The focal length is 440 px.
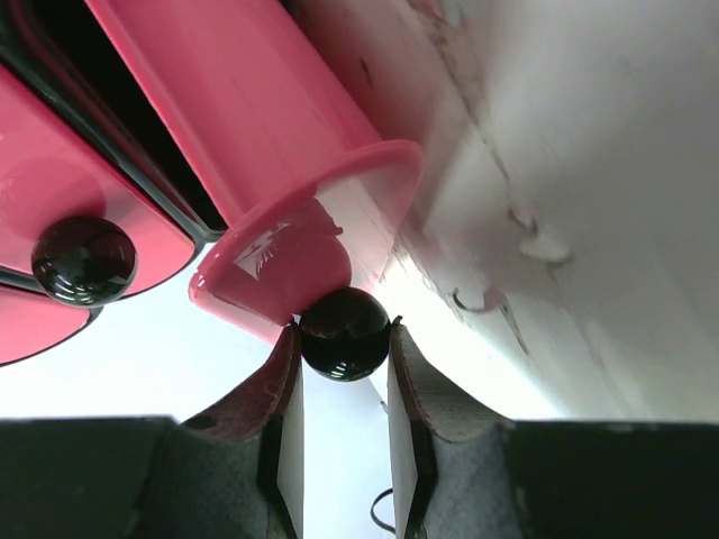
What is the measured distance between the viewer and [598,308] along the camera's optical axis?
0.077m

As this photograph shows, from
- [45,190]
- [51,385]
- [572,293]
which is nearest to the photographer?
[572,293]

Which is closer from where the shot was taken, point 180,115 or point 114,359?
point 180,115

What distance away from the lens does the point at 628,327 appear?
7.2 centimetres

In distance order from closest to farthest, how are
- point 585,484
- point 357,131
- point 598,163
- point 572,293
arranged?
point 585,484, point 598,163, point 572,293, point 357,131

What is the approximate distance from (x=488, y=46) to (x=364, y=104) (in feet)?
0.183

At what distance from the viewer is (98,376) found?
25.85 inches

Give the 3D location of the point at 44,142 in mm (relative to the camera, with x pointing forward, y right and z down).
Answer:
(111, -80, -33)

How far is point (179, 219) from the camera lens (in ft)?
0.618

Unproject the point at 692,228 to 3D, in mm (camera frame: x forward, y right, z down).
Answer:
(52, 40, -5)

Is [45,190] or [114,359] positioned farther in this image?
[114,359]

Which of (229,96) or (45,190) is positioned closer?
(229,96)

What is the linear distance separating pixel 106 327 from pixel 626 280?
72.9cm

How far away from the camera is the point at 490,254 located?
0.101 metres

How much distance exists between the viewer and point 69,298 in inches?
5.51

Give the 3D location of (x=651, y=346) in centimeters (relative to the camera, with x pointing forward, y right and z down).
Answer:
(7.0, 4.7, 1.2)

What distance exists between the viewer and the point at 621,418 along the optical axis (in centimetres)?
9.1

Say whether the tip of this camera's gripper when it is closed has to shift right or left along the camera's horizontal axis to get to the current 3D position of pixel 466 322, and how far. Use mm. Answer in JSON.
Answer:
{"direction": "right", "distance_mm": 38}

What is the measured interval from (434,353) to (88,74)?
0.554 ft

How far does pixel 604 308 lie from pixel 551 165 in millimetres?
27

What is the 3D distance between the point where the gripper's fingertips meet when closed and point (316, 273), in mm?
36

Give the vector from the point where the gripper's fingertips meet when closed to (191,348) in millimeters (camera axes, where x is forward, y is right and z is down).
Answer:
(539, -259, 102)

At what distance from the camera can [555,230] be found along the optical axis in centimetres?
7.5

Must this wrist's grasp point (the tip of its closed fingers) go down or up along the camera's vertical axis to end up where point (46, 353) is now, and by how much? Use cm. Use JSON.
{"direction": "down", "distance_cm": 10.1}

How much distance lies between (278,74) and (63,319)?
0.168 metres

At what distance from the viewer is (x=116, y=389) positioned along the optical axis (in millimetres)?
663

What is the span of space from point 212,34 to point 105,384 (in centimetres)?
70.0
